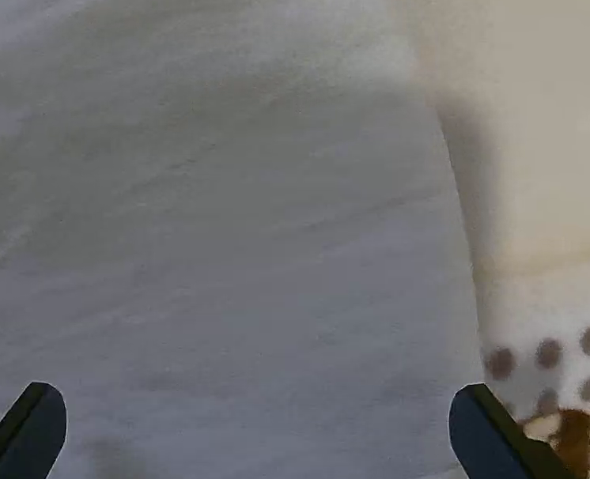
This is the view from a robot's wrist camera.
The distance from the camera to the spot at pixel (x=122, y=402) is 15 cm.
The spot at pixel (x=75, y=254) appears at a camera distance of 15 cm.
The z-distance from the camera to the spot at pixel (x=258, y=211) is 15 cm.
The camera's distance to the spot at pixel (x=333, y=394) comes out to 15 cm.
